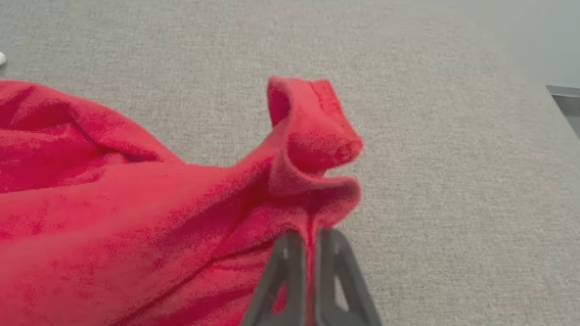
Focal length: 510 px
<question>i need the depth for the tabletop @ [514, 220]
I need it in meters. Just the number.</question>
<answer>0.279</answer>
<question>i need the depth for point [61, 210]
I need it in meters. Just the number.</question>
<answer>0.166</answer>
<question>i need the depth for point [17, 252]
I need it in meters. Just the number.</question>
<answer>0.144</answer>
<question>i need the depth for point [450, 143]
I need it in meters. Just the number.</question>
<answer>0.312</answer>
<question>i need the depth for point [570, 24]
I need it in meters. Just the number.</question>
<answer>0.823</answer>
